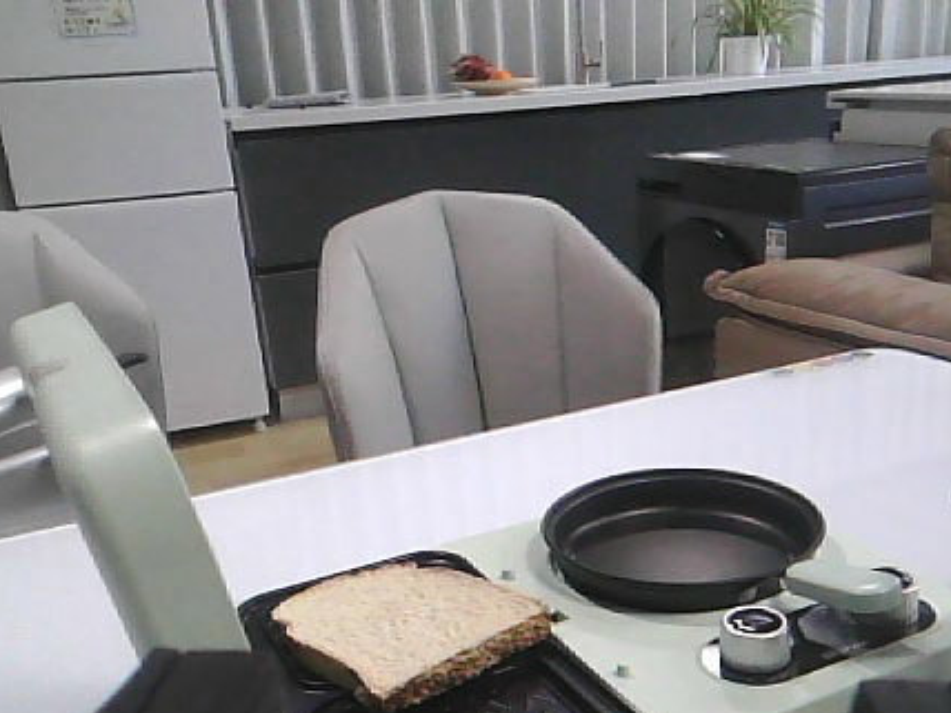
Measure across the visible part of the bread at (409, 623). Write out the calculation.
Actual size ≈ 10.5 cm
Endpoints: (310, 670), (492, 584)
Apparent size = √((492 − 310)² + (670 − 584)²) = 201 px
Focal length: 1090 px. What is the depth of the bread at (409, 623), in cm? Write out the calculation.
Depth = focal length × actual size / apparent size = 1090 × 10.5 / 201 = 56.9 cm
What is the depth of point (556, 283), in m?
1.512
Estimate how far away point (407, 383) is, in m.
1.460
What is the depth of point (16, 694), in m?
0.650
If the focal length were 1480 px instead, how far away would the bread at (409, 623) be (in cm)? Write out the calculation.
Depth = focal length × actual size / apparent size = 1480 × 10.5 / 201 = 77.3 cm
